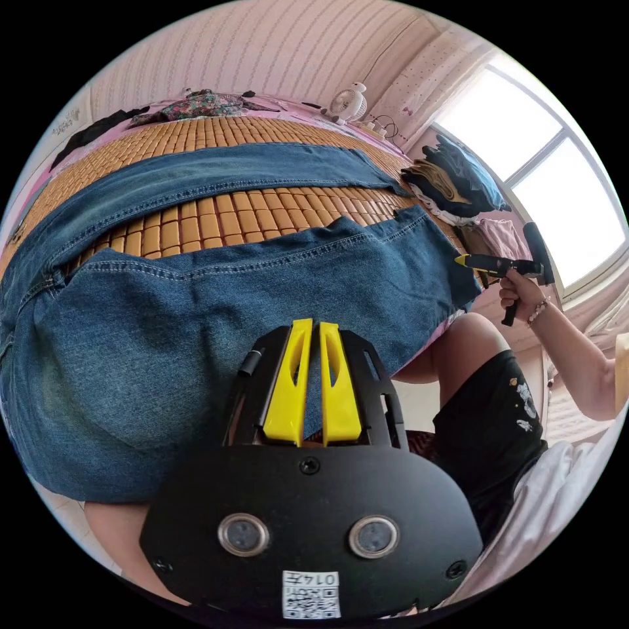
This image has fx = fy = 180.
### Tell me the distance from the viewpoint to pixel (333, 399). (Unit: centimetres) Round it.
7 cm.

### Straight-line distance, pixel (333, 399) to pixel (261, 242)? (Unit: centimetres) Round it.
19 cm.

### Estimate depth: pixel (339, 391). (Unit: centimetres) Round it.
8 cm.

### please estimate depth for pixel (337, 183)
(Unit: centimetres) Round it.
32 cm.

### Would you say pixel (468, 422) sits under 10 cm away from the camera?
No.

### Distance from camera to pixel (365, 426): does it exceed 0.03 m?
Yes.

